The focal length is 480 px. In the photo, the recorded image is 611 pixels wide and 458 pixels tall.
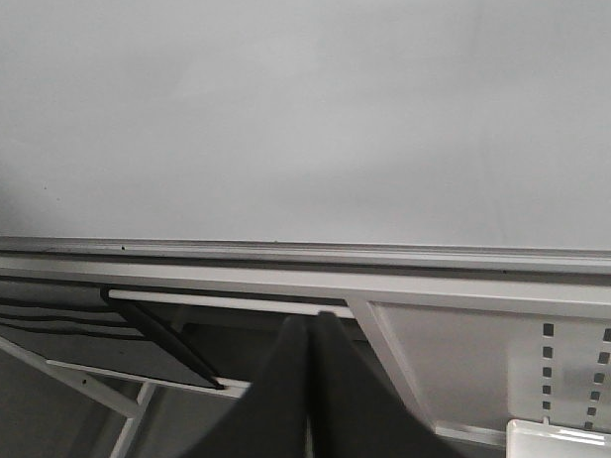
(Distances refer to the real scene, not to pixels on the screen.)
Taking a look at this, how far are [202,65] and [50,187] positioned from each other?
0.210 meters

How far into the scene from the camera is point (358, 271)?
376 millimetres

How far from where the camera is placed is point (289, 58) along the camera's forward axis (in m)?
0.221

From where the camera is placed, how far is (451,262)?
306mm

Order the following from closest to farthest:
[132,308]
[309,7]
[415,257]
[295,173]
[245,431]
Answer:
[245,431], [309,7], [295,173], [415,257], [132,308]

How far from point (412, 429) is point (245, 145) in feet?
0.743

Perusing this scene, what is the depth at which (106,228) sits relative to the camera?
41.3 cm

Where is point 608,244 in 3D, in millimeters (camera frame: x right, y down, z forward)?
(163, 8, 260)

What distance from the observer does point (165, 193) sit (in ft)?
1.122

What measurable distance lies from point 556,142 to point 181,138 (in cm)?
19.9

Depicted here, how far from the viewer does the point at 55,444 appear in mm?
1218

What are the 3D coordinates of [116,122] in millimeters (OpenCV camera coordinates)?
(-113, -64, 292)

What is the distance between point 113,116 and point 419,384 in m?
0.408

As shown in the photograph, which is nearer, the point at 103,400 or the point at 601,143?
the point at 601,143

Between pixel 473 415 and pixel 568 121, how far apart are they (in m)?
0.443

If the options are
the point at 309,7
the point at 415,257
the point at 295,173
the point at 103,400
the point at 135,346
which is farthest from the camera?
the point at 103,400

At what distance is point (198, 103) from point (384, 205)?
0.393 ft

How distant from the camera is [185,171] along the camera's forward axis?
1.027 ft

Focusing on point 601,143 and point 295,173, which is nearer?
point 601,143

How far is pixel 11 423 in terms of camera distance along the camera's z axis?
1101 millimetres

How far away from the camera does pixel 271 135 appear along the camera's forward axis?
10.40 inches

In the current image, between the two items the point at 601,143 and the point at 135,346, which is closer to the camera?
the point at 601,143

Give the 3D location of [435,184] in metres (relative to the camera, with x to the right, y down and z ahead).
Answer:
(0.070, -0.024, 0.261)
